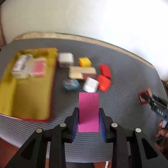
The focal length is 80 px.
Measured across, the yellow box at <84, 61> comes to 0.040 m.
